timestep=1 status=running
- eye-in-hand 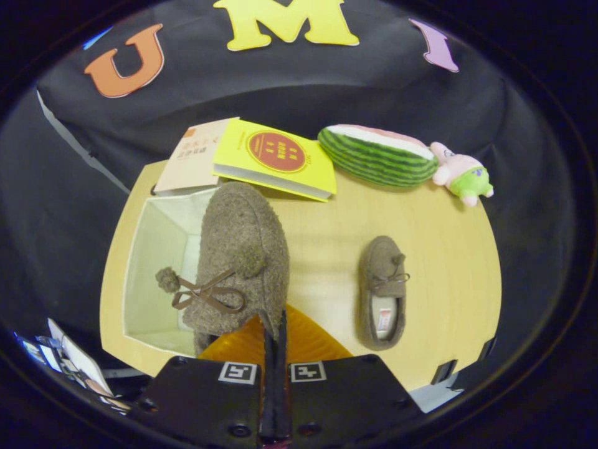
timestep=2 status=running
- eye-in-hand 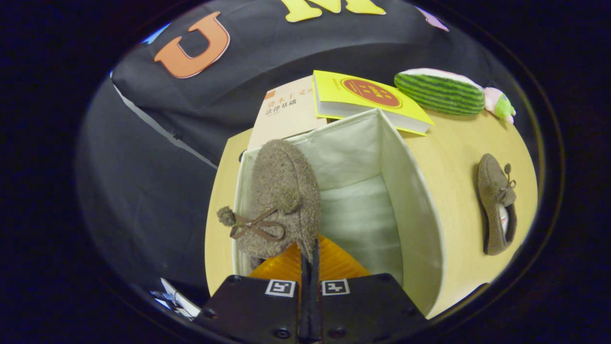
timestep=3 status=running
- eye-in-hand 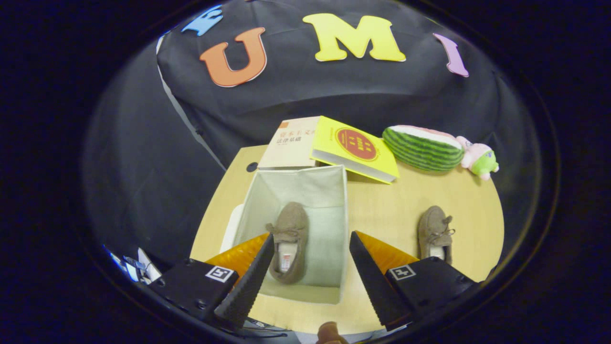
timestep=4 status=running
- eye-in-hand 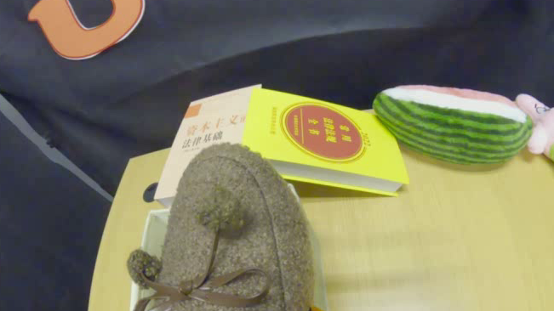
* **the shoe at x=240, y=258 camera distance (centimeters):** 10.7
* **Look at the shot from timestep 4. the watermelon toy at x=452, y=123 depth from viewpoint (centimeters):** 35.7
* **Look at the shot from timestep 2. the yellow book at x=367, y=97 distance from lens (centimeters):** 25.2
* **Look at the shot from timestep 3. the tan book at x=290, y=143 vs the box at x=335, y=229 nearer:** box
